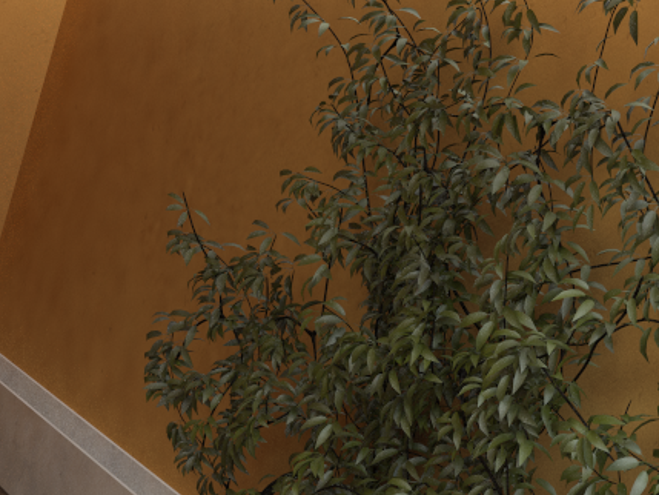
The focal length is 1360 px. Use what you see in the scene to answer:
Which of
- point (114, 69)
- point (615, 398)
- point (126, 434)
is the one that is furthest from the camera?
point (114, 69)

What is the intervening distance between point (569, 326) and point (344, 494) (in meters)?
0.81

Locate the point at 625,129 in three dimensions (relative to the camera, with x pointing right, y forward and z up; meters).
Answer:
(0.81, 3.91, 0.33)

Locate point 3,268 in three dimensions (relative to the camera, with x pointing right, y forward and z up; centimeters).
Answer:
(-171, 706, -11)

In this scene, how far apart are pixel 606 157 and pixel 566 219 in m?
0.19

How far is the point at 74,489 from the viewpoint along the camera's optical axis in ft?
17.9

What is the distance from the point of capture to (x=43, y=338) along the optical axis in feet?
21.4

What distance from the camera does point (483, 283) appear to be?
3603 mm

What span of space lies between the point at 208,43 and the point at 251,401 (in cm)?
220

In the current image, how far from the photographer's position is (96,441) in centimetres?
587

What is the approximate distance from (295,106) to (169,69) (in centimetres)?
106

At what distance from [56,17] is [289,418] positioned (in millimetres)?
3740

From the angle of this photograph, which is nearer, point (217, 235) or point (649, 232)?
point (649, 232)

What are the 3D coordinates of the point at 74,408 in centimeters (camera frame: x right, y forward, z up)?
(-115, 613, -73)

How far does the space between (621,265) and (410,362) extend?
586 millimetres

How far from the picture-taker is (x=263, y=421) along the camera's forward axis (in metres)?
4.07

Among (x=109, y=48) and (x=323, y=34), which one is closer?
(x=323, y=34)

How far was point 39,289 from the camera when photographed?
21.9 ft

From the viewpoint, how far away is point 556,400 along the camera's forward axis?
11.8ft

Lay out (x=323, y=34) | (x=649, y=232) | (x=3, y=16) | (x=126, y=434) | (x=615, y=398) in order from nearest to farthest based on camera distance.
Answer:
1. (x=649, y=232)
2. (x=615, y=398)
3. (x=323, y=34)
4. (x=126, y=434)
5. (x=3, y=16)

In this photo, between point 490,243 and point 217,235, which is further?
point 217,235

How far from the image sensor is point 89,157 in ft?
21.4

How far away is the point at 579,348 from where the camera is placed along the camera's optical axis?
389cm
